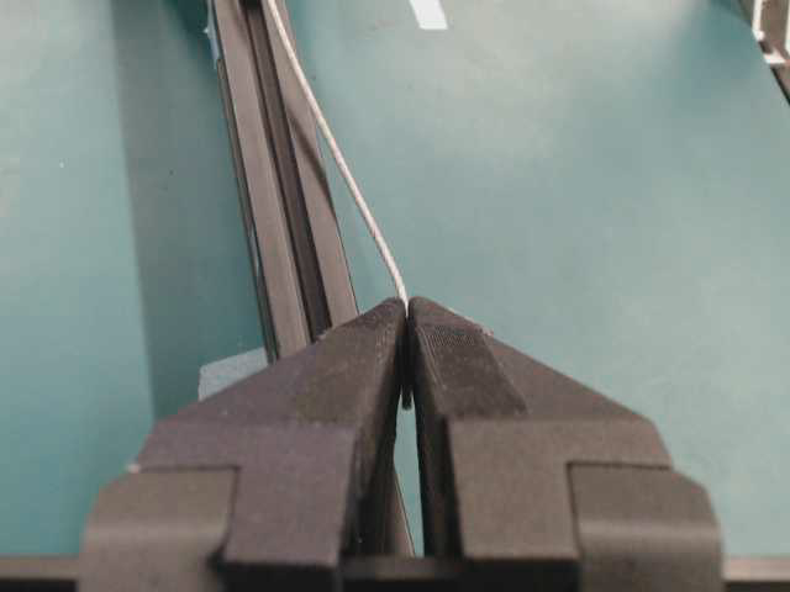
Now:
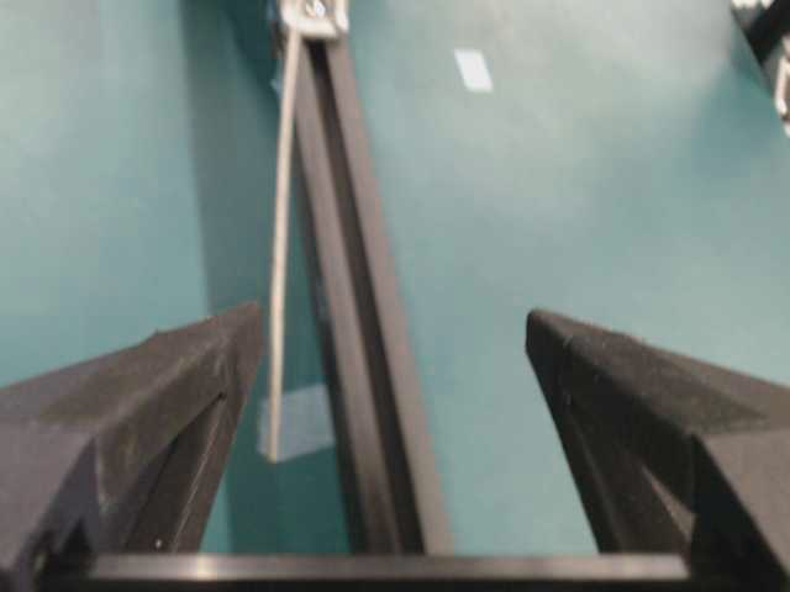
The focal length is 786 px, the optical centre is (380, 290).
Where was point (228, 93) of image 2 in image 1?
[161, 43]
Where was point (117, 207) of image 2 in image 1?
[39, 169]
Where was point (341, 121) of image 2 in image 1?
[275, 60]
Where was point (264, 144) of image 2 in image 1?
[201, 96]
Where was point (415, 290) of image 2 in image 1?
[369, 243]
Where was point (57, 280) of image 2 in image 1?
out of view
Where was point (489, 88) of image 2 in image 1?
[445, 26]
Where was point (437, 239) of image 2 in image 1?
[393, 189]
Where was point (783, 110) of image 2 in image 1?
[760, 39]
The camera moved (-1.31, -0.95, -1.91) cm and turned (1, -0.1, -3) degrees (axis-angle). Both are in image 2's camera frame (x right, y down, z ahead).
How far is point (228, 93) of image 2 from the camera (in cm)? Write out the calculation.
In image 1: (161, 43)
Lens distortion: small
Without the rotation = (161, 43) rotated by (-1, 0.1, 3) degrees = (176, 47)
Parallax in x = 176 - 228 = -52 px
Pixels from centre = 176 - 380 = -204 px
Depth = (focal length * move right - pixels from centre * move ahead) / parallax = (786 * (-1.31) - (-204) * (-1.91)) / (-52) = (-1029.66 - 389.64) / (-52) = -1419.3 / (-52) = 27.3 cm
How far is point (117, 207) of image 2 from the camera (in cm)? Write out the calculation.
In image 1: (39, 169)
Lens distortion: small
Without the rotation = (39, 169) rotated by (-1, 0.1, 3) degrees = (48, 166)
Parallax in x = 48 - 117 = -69 px
Pixels from centre = 48 - 380 = -332 px
Depth = (focal length * move right - pixels from centre * move ahead) / parallax = (786 * (-1.31) - (-332) * (-1.91)) / (-69) = (-1029.66 - 634.12) / (-69) = -1663.78 / (-69) = 24.1 cm
